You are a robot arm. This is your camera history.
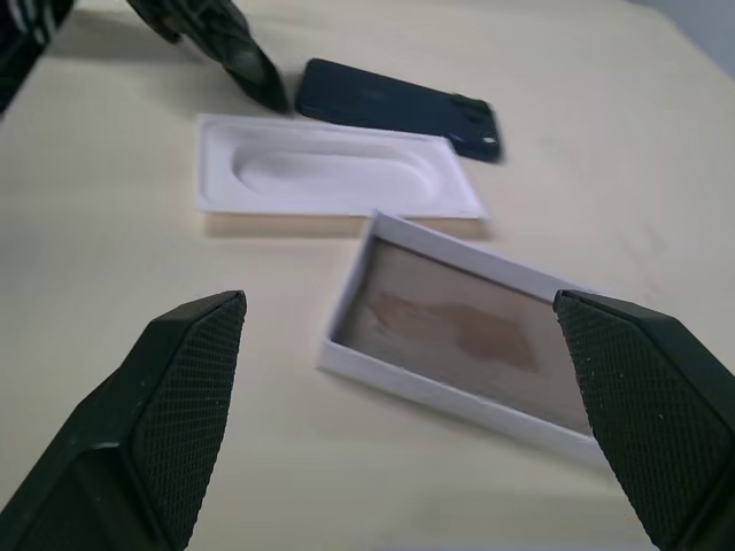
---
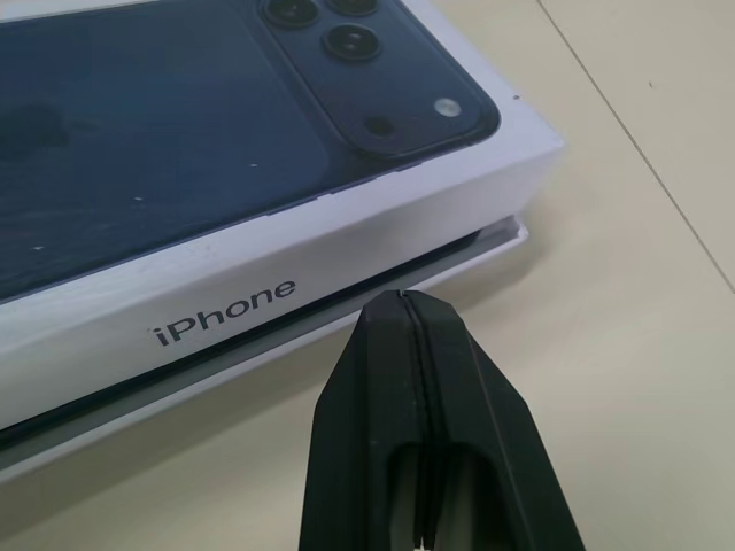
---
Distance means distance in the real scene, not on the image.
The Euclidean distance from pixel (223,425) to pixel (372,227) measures 7cm.
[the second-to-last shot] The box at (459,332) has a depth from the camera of 24cm.
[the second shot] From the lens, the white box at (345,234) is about 11cm away.
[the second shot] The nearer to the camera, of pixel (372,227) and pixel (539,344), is pixel (372,227).
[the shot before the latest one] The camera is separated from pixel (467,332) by 24cm.
